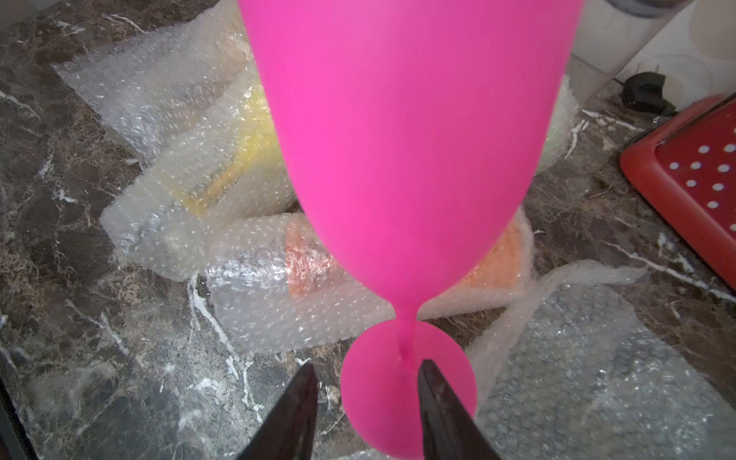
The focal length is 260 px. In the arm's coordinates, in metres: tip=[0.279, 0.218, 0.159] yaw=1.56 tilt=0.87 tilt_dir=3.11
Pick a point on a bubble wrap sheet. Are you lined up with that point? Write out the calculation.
Bubble wrap sheet: pixel (287, 299)
Going straight down, the gripper lands at: (363, 358)
Gap right in the picture ~ -0.052 m
Gap up in the picture ~ 0.036 m
Picture right, in the arm's axes = (cos(yaw), sin(yaw)) = (cos(1.56), sin(1.56)) = (0.011, 1.000)
Picture up, in the arm's axes = (-sin(yaw), cos(yaw)) = (-1.000, 0.011)
Move = gap right * picture right + gap up * picture up = -0.052 * (0.011, 1.000) + 0.036 * (-1.000, 0.011) = (-0.037, -0.052) m
Goal = tip + move = (0.279, 0.218) + (-0.037, -0.052) = (0.242, 0.166) m
Distance to move = sqrt((-0.037)**2 + (-0.052)**2) = 0.064 m
Lined up (within 0.02 m)? 0.064 >= 0.02, so no
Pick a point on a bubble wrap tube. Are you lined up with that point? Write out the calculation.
Bubble wrap tube: pixel (151, 80)
Going straight down, the gripper lands at: (363, 358)
Gap right in the picture ~ -0.197 m
Gap up in the picture ~ 0.215 m
Picture right, in the arm's axes = (cos(yaw), sin(yaw)) = (cos(1.56), sin(1.56)) = (0.011, 1.000)
Picture up, in the arm's axes = (-sin(yaw), cos(yaw)) = (-1.000, 0.011)
Move = gap right * picture right + gap up * picture up = -0.197 * (0.011, 1.000) + 0.215 * (-1.000, 0.011) = (-0.217, -0.195) m
Goal = tip + move = (0.279, 0.218) + (-0.217, -0.195) = (0.062, 0.023) m
Distance to move = sqrt((-0.217)**2 + (-0.195)**2) = 0.292 m
Lined up (within 0.02 m)? 0.292 >= 0.02, so no
